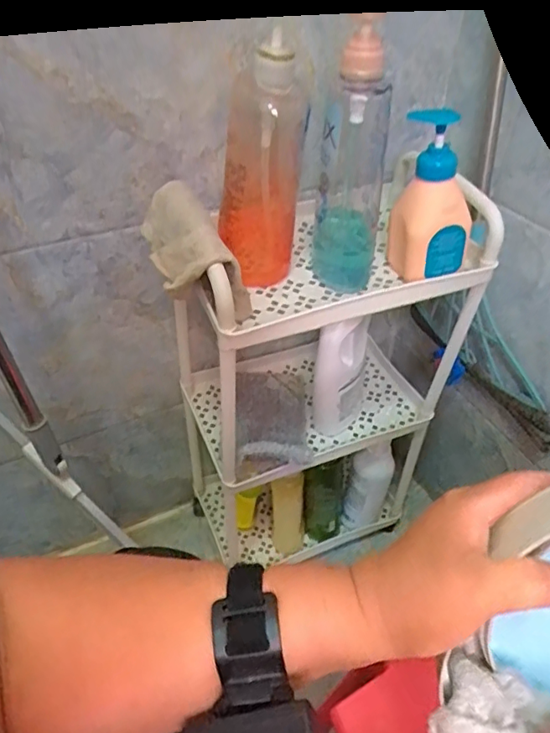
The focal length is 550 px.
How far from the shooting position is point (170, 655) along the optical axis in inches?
11.04

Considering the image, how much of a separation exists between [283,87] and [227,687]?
451 mm

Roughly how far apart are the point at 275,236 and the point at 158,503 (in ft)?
1.824

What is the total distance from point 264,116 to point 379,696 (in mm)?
551

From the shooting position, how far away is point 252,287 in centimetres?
57.4

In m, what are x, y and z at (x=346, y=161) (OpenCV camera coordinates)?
(0.067, -0.192, 0.512)

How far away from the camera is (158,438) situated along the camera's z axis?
848 mm

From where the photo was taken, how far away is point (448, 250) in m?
0.554

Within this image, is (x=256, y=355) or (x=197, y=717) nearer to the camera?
(x=197, y=717)

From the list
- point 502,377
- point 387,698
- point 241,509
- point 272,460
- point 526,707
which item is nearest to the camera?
point 526,707

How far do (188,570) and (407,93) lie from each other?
0.613 metres

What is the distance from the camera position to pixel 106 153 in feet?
1.766

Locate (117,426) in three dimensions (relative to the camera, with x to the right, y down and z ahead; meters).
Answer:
(-0.229, 0.087, 0.795)

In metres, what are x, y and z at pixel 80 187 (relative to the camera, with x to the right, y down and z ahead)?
(-0.199, -0.183, 0.557)

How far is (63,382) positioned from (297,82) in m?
0.461

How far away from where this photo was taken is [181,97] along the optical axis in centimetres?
56.3

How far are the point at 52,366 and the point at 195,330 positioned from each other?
0.610ft

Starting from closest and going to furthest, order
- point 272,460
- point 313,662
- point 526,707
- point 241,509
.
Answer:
point 313,662
point 526,707
point 272,460
point 241,509

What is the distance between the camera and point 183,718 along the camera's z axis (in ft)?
0.947

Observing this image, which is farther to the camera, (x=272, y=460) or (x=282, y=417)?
(x=282, y=417)

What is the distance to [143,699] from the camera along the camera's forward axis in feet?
0.902

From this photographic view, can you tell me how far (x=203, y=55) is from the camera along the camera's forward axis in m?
0.544

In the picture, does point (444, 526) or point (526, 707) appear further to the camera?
point (526, 707)
